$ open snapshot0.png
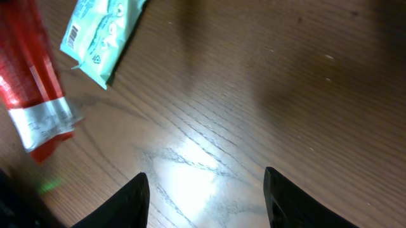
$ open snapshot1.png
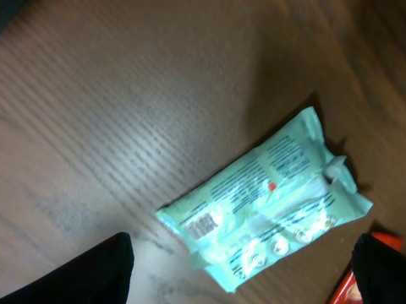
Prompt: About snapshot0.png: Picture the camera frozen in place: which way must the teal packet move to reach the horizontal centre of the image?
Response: Right

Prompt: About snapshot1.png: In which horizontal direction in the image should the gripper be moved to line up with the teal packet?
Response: Right

